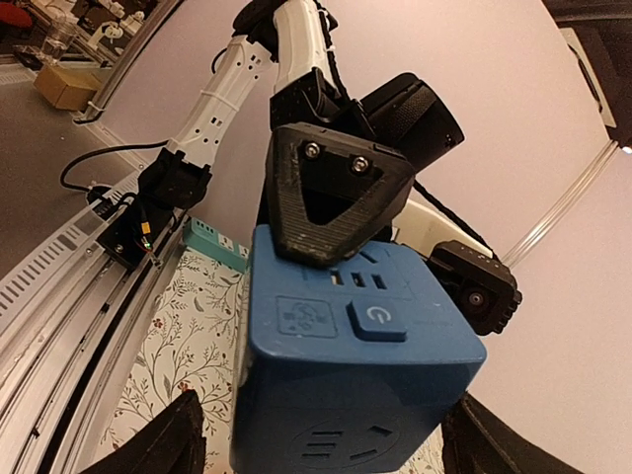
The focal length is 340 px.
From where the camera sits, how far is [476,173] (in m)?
0.74

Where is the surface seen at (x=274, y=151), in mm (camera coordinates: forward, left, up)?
(131, 17, 33)

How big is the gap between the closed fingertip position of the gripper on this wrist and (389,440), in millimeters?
24

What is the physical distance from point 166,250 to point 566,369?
2.725 ft

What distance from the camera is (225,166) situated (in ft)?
2.22

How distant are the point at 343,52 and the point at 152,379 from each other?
2.070 ft

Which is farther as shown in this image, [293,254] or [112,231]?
[112,231]

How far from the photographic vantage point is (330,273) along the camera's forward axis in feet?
0.29

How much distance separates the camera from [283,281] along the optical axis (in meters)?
0.08

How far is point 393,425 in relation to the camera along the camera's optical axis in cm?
7.5

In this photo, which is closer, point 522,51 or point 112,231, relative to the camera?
point 112,231

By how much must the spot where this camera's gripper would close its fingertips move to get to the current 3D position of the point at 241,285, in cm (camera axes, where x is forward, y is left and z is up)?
(51.4, 14.2, -4.0)

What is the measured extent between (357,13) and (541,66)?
1.543 feet

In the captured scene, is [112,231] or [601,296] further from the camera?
[601,296]

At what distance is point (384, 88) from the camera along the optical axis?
24.4cm

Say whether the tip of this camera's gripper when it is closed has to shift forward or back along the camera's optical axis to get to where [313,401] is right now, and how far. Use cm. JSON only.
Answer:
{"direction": "back", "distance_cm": 2.7}

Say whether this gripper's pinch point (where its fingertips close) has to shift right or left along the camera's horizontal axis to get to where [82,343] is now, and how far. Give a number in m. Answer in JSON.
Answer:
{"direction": "left", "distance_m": 0.247}

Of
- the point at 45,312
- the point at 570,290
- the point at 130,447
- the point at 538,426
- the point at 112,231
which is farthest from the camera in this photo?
the point at 570,290

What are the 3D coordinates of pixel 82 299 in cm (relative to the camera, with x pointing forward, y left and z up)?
(31.8, 27.0, -7.4)

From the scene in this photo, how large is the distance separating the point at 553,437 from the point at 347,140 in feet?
2.39

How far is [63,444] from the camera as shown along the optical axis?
19.1cm

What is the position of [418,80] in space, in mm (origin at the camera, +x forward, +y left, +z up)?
(217, -72, 111)

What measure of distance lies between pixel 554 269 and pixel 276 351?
0.92 meters

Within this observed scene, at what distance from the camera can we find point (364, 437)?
0.249 feet

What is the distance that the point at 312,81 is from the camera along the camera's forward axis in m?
0.28

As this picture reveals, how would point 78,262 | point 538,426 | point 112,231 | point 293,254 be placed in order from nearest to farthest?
point 293,254 < point 78,262 < point 112,231 < point 538,426

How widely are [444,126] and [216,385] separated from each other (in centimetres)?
38.4
